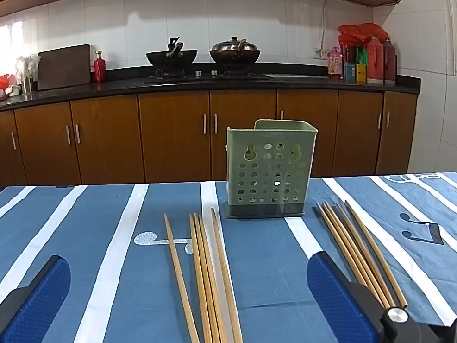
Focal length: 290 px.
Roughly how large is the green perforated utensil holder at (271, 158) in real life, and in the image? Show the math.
Physical size ~ 15.5 cm
Opposite edges: (272, 119), (272, 217)
Apparent size = 217 - 119 = 98 px
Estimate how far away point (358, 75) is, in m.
1.80
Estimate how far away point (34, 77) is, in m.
1.82
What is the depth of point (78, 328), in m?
0.24
